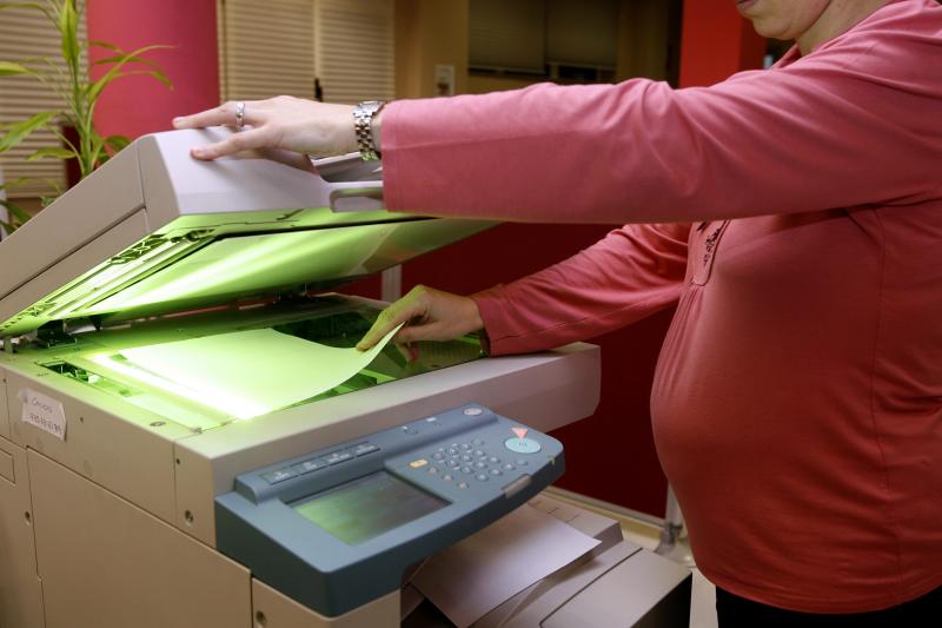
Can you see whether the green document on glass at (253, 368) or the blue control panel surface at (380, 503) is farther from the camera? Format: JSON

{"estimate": "green document on glass"}

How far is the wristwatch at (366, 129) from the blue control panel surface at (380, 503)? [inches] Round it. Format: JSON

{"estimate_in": 13}

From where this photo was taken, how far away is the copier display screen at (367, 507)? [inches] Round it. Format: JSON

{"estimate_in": 44}

